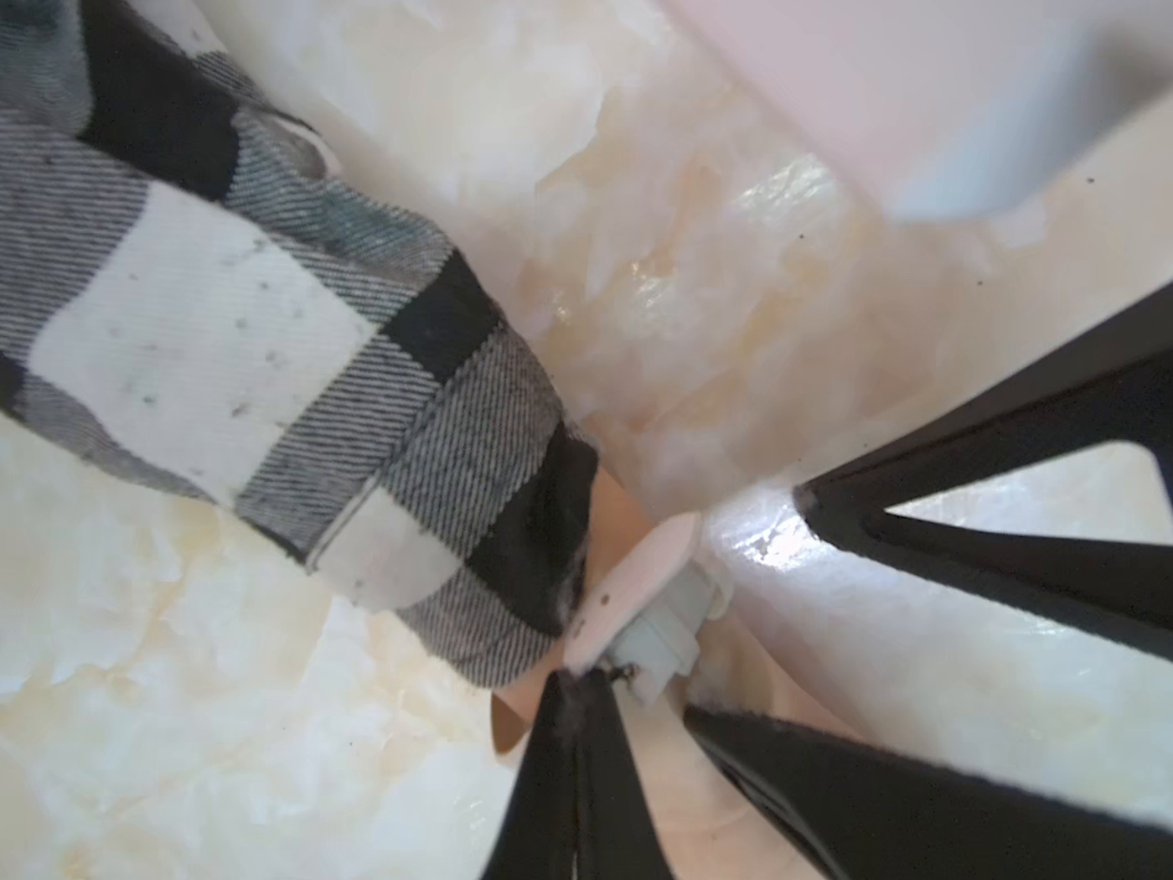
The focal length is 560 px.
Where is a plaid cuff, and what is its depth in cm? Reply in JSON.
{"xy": [54, 189], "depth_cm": 7.8}
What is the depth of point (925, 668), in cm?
14.8
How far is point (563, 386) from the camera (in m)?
0.141
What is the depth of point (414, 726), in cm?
15.7
